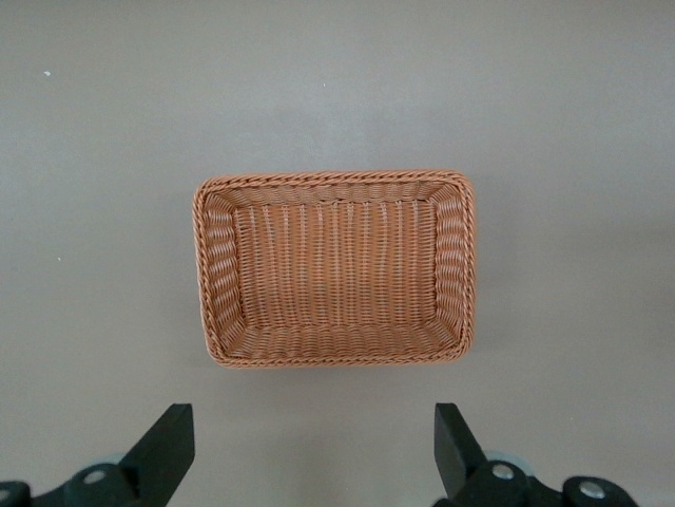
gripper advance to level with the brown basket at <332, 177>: 33.9 cm
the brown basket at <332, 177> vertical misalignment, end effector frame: up: 12.9 cm
